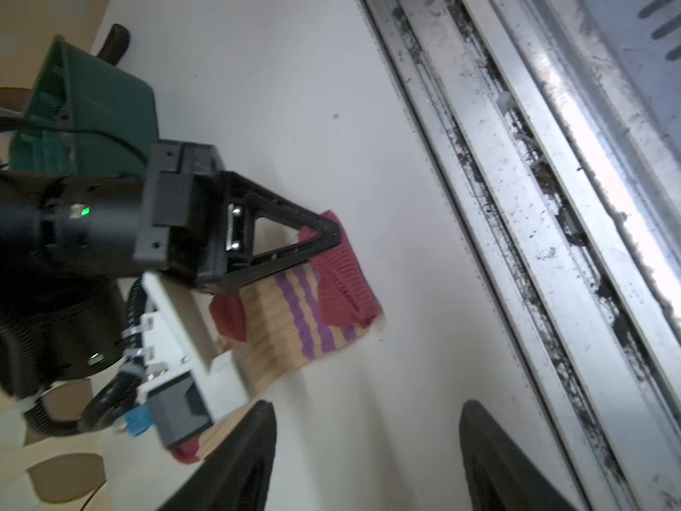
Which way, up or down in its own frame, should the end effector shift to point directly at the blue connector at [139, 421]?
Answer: Down.
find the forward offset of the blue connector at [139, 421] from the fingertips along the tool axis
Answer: 1.6 inches.
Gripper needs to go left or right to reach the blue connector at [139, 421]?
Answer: Left.
